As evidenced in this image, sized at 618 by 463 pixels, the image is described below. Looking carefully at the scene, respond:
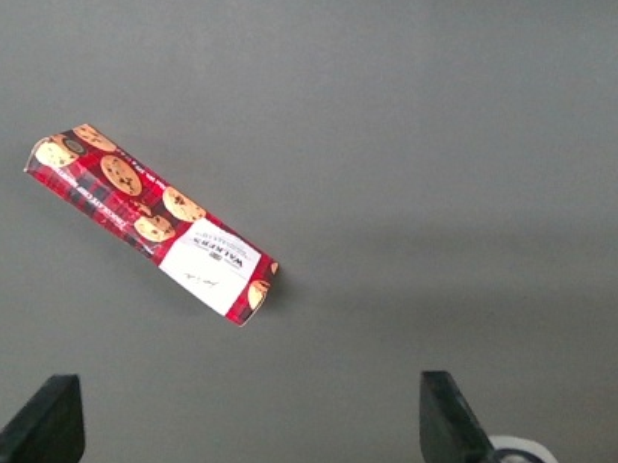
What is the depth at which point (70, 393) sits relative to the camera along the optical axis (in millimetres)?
132

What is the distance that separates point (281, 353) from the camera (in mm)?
594

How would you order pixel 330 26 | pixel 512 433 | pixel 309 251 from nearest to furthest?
pixel 330 26 < pixel 309 251 < pixel 512 433

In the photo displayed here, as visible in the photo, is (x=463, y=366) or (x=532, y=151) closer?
(x=532, y=151)

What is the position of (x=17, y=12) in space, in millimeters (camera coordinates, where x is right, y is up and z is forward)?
(-266, 199, 504)

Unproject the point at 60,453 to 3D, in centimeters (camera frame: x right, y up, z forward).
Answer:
(-5.4, -4.8, 12.7)

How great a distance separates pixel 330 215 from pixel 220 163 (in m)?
0.117

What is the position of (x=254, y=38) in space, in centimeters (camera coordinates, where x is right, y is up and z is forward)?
(-5.0, 17.7, 51.7)

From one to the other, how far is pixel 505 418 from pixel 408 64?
39.0cm

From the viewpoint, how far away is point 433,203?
22.05 inches

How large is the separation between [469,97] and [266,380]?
0.342 meters

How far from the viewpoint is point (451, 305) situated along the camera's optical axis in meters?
0.587

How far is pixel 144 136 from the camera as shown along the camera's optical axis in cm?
53.6

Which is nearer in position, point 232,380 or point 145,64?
point 145,64

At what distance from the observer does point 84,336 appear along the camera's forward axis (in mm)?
581

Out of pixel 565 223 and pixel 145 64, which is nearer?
pixel 145 64

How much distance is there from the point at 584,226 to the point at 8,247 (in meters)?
0.561

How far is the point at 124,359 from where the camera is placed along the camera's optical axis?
58.9cm

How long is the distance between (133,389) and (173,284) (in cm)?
12.1

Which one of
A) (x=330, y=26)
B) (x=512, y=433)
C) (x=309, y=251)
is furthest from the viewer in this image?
(x=512, y=433)

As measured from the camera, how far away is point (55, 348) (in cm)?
58.4

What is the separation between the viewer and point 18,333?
57.8 cm

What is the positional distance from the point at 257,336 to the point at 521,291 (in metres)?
0.267
